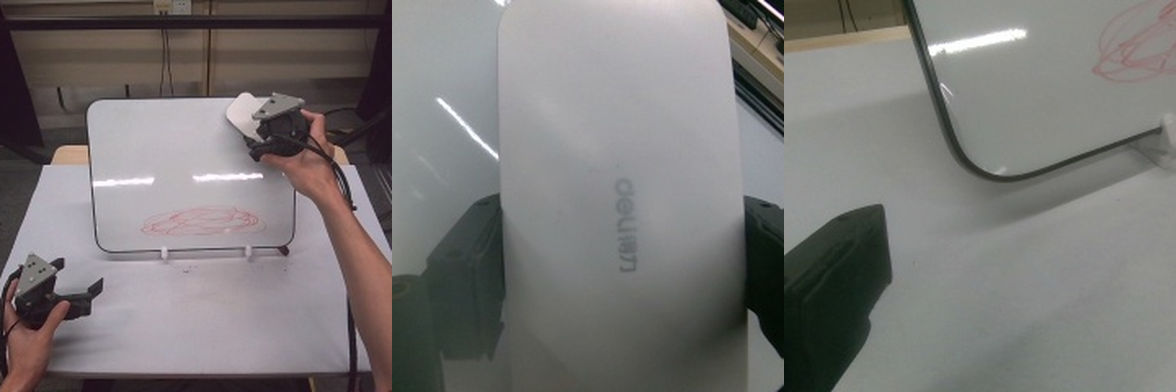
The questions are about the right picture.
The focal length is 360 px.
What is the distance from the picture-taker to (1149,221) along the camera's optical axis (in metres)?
0.20

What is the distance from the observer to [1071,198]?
21.4cm

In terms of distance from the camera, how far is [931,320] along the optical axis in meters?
0.17

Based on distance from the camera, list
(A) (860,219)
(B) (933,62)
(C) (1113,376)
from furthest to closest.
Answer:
1. (B) (933,62)
2. (C) (1113,376)
3. (A) (860,219)

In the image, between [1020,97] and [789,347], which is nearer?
[789,347]

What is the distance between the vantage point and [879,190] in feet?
0.74

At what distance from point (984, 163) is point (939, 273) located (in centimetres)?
6.0

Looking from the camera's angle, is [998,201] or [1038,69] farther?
[998,201]

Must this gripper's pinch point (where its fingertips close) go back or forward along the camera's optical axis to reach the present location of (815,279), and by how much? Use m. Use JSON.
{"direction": "back", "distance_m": 0.047}

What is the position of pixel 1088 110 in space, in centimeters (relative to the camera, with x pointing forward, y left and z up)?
(19.4, -6.1, 4.8)

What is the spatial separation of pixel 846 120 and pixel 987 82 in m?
0.15

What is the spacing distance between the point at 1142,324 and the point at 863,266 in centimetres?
13.5

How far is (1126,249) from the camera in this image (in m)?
0.19

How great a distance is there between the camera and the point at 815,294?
64 millimetres

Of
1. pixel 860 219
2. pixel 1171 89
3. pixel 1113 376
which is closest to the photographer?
pixel 860 219

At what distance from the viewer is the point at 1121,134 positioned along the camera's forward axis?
200mm

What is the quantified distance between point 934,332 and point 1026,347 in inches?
1.63

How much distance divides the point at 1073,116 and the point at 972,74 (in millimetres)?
60

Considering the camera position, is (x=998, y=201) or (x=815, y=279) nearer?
(x=815, y=279)

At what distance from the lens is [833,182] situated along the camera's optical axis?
0.23 metres

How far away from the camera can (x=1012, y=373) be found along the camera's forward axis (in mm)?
147

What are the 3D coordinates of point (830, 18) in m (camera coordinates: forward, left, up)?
(1.421, 0.571, 0.684)

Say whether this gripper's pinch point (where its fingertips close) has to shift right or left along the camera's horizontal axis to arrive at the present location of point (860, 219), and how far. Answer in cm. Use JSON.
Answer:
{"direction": "left", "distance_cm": 4.8}

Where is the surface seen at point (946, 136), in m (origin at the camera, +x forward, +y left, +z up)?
(0.170, 0.015, 0.028)

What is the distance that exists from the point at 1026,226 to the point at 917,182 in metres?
0.08

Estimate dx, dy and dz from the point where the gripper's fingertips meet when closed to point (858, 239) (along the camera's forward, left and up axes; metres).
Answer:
(-0.034, 0.046, -0.002)

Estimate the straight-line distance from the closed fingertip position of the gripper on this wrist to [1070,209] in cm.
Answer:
10.1
